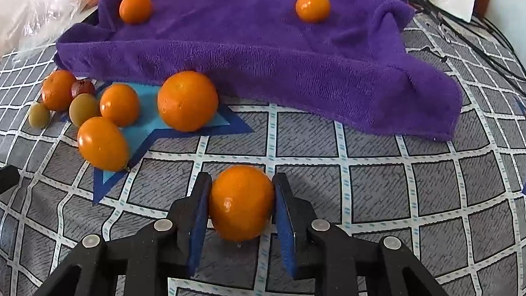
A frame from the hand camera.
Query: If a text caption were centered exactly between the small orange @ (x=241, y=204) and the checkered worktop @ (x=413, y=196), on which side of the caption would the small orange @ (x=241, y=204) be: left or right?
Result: Left.
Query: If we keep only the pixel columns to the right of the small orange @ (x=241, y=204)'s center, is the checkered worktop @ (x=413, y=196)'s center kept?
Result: Yes.
